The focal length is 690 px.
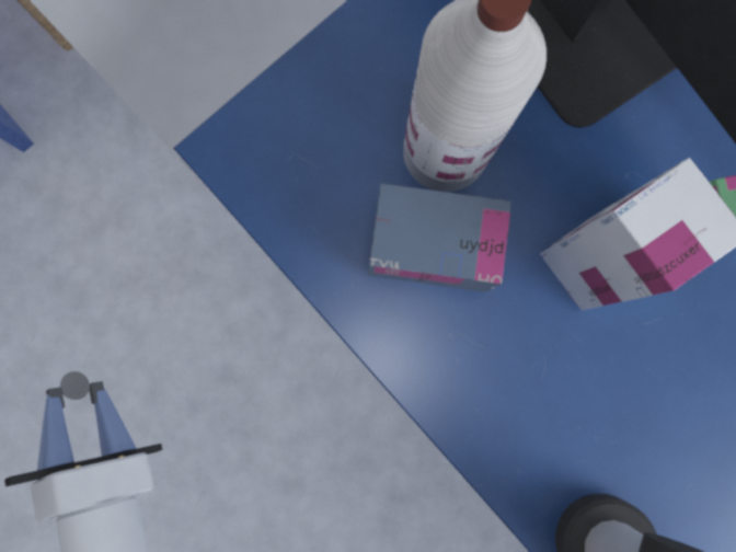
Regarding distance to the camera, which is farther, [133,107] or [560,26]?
[133,107]

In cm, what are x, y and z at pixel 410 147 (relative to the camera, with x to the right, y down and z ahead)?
(4.0, -12.2, 65.8)

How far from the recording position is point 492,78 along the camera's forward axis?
46.2 cm

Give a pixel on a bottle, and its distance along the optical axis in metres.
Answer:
[470, 89], 0.472 metres

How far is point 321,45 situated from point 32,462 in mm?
1234

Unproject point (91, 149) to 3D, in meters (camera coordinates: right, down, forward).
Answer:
(-0.644, -0.295, 1.599)

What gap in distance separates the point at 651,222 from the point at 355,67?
0.37m

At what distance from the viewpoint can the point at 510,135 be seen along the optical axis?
28.57 inches

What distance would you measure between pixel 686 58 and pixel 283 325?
3.559 ft

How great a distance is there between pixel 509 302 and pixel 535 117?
0.20m

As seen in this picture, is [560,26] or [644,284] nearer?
[644,284]

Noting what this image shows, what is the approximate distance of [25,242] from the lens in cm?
157.3

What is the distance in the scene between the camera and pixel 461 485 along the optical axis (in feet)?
4.97

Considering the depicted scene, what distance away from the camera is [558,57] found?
72.5 cm

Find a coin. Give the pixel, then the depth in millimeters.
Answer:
(75, 386), 541 millimeters

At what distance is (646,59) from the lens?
725 millimetres

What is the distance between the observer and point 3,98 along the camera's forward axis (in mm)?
1613

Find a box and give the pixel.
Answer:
[439, 238]

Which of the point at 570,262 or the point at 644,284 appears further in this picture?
the point at 570,262

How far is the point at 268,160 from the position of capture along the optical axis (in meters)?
0.72
